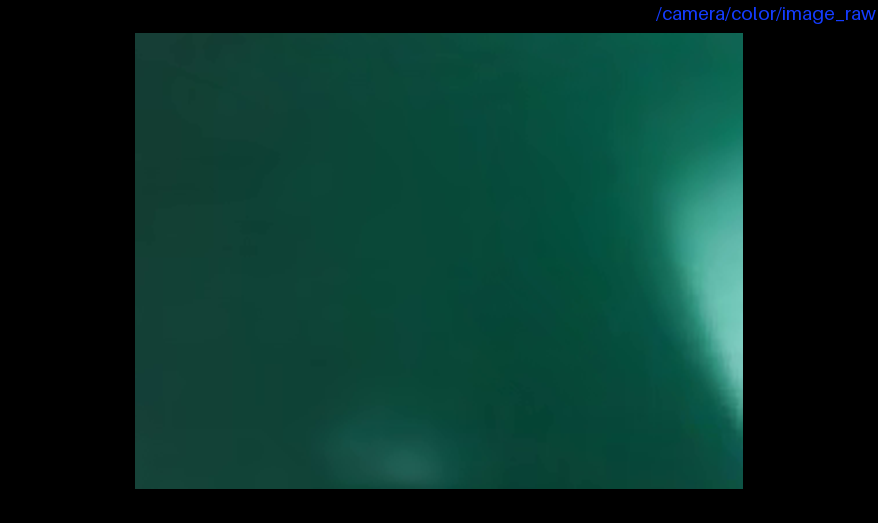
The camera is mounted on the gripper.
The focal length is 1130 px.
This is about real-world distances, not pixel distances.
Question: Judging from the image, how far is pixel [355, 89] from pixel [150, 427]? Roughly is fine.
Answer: The actual distance between pixel [355, 89] and pixel [150, 427] is close to 4 cm.

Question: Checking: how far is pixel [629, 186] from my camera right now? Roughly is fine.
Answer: Relative to the camera, pixel [629, 186] sits at a depth of 12 cm.

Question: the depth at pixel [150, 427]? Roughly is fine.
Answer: The distance between the lens and pixel [150, 427] is 12 cm.

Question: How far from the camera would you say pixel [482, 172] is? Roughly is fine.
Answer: From the lens, pixel [482, 172] is about 12 cm away.

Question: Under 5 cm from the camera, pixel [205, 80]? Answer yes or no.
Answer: No

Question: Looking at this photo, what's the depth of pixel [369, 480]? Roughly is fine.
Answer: Pixel [369, 480] is at a depth of 12 cm.

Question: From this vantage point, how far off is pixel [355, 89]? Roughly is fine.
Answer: From where the picture was taken, pixel [355, 89] is about 12 cm away.

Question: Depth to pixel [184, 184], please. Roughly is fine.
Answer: In this image, the depth of pixel [184, 184] is roughly 12 cm.

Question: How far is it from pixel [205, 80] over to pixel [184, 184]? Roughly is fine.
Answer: Measured point to point, pixel [205, 80] and pixel [184, 184] are 1 cm apart.

